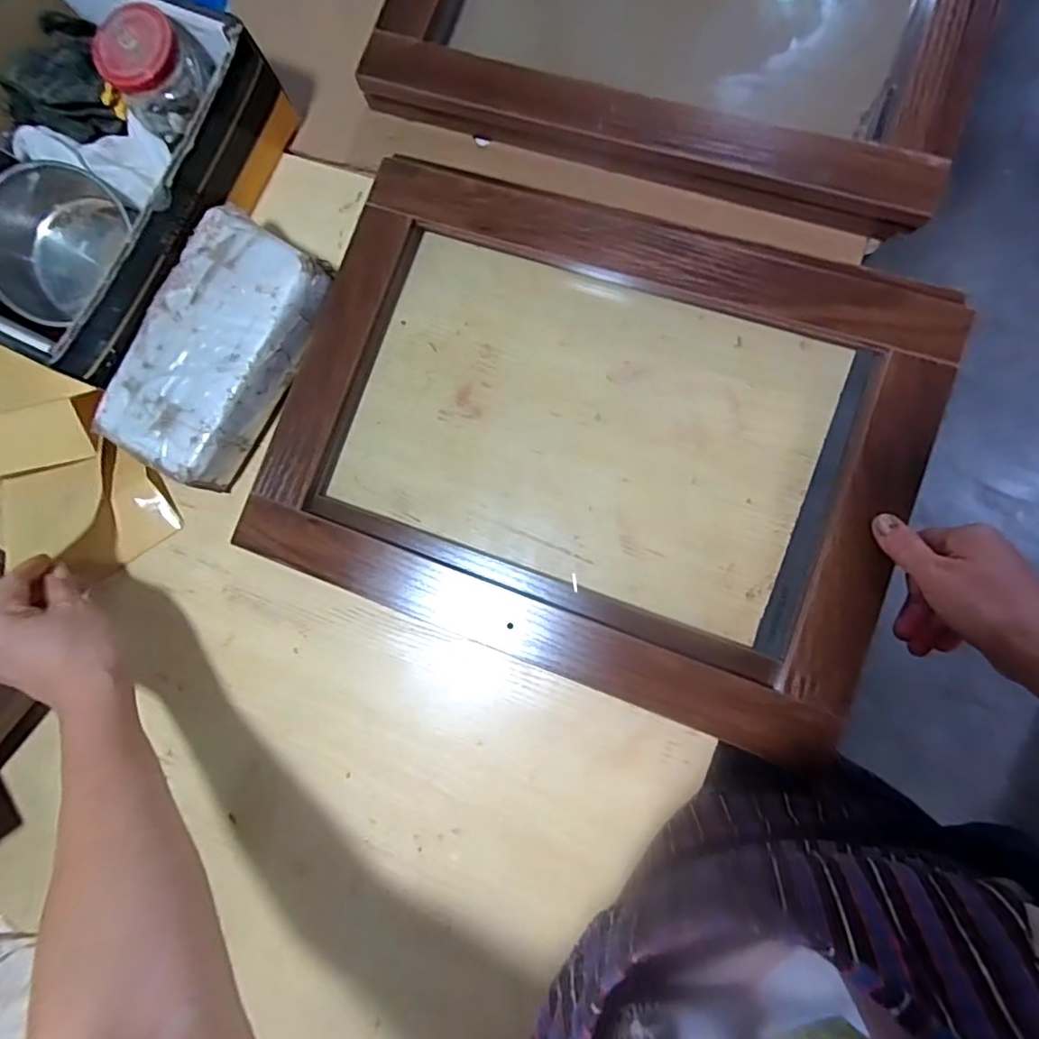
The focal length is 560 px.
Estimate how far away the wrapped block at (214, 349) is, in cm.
46.2
